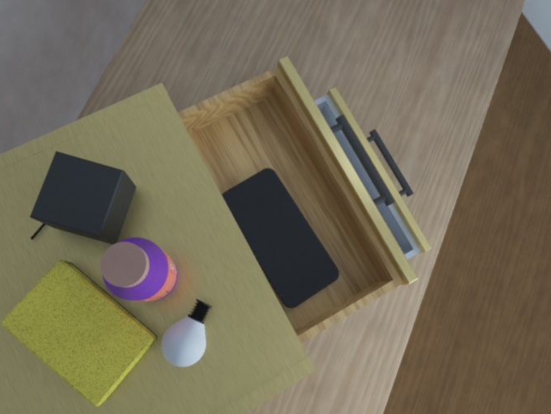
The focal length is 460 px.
**Question:** camera to the sponge seen at (79, 331) distance pls
I need it in m.
**Answer:** 0.392 meters

**Question:** I'm wondering how far the cube seen at (84, 198) is from the phone seen at (280, 238). I need it in m.
**Answer:** 0.225 meters

**Question:** What's the range from the camera to the cube seen at (84, 198)? I need it in m.
**Answer:** 0.384 meters

**Question:** distance the bulb seen at (186, 338) and the sponge seen at (79, 331)
I need it in m.
**Answer:** 0.091 meters

